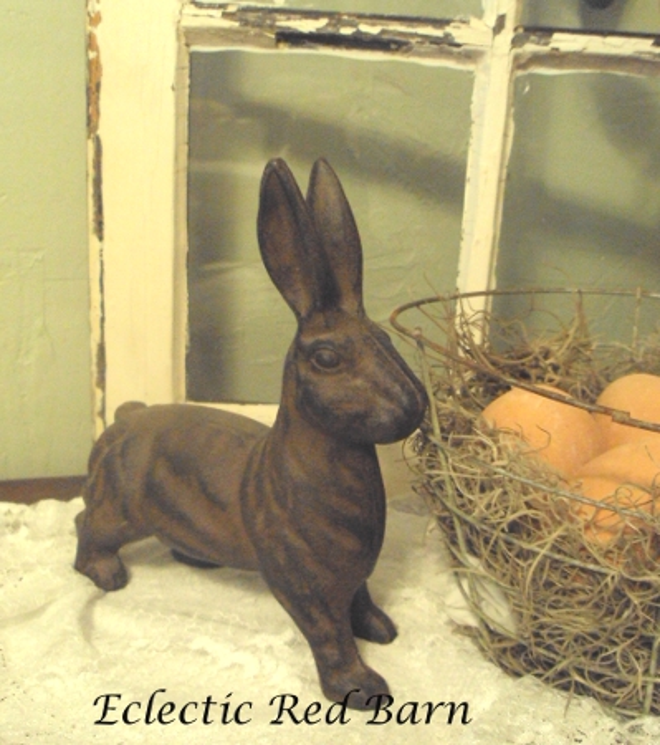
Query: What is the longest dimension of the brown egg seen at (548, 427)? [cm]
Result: 5.4
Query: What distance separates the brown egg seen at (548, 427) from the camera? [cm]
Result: 57.6
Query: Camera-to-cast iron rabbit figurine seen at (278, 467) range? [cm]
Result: 55.2
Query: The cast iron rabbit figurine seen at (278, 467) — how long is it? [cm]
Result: 23.0
